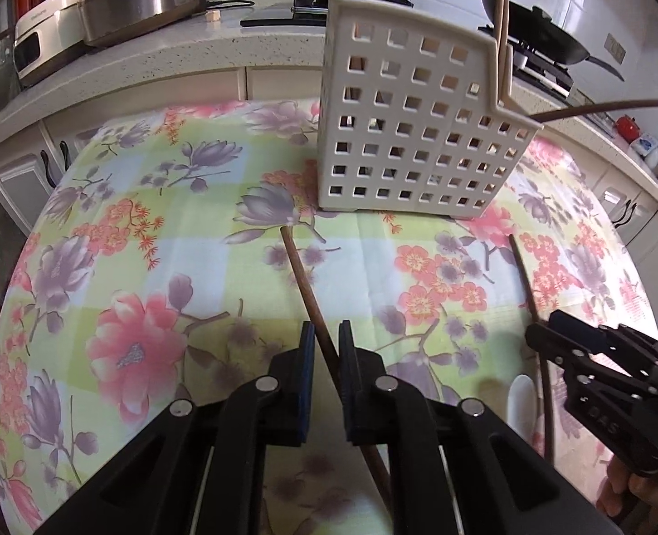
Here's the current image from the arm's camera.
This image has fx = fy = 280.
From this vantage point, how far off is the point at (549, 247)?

22.3 cm

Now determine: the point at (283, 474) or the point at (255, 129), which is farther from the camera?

The point at (255, 129)

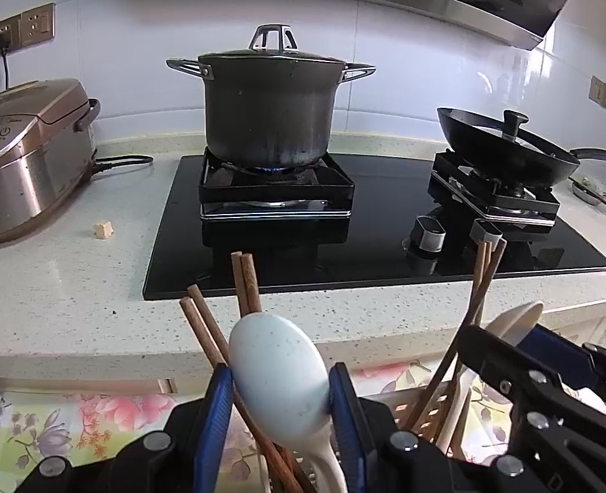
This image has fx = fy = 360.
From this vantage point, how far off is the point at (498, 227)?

56.2 cm

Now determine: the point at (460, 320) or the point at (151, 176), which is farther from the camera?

The point at (151, 176)

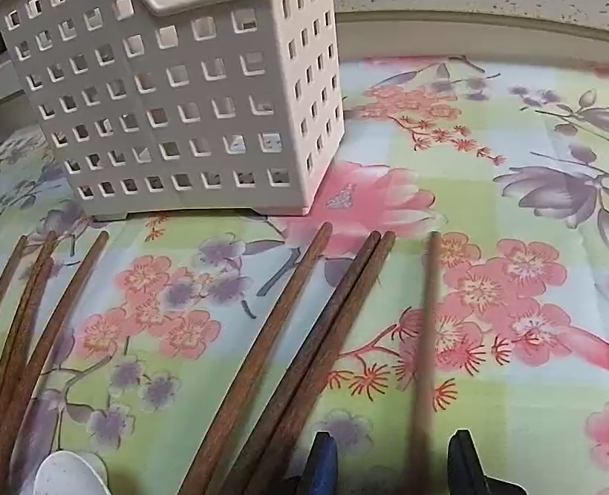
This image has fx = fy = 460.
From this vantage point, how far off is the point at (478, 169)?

22.5 cm

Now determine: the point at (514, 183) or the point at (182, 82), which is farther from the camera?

The point at (514, 183)

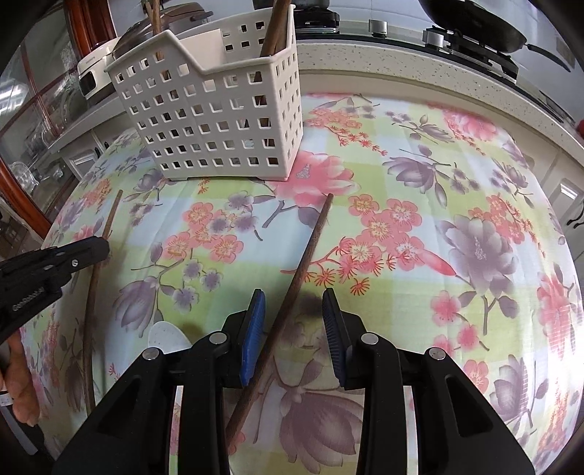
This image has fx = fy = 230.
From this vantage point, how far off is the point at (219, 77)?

11.3 cm

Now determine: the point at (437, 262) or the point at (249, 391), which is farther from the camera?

The point at (437, 262)

